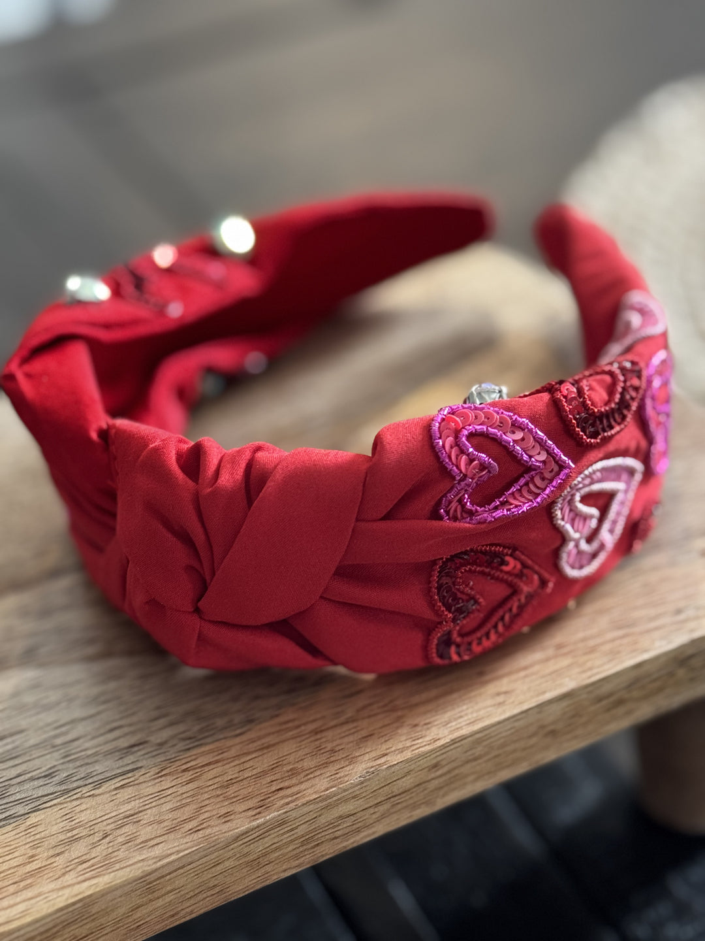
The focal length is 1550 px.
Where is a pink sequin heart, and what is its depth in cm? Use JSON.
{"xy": [483, 466], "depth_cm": 26.2}
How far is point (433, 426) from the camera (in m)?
0.261
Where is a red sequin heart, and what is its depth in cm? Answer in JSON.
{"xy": [482, 600], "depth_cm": 27.5}
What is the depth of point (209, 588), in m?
0.267
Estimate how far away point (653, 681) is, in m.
0.285
